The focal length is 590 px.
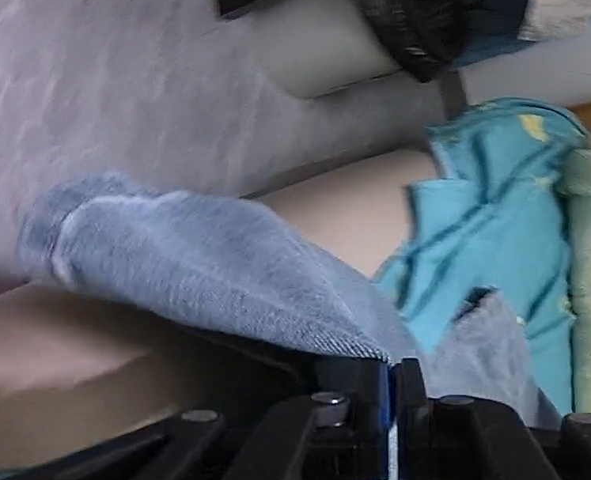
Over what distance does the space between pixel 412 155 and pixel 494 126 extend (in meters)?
0.169

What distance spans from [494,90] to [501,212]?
83.9 centimetres

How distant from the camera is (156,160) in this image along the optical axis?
2.319 feet

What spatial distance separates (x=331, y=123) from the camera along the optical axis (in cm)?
99.7

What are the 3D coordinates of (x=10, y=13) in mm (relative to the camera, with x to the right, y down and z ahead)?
(-322, -241, 560)

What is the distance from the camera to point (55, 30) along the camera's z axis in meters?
0.607

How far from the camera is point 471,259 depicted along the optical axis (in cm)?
45.4

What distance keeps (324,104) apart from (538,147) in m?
0.407

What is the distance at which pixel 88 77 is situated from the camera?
2.099ft

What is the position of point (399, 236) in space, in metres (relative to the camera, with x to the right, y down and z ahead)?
(0.074, -0.002, 0.413)

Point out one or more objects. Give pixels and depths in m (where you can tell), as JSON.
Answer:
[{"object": "trouser leg hem", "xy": [53, 229]}, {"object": "bin", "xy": [369, 39], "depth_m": 0.752}]

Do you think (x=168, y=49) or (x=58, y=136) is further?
(x=168, y=49)

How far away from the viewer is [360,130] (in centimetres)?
105.9

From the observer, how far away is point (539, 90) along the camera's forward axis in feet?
3.890

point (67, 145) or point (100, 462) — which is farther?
point (67, 145)

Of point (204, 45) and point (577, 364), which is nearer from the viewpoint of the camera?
point (577, 364)

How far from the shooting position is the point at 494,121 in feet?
2.159

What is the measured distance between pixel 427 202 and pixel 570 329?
0.355 meters
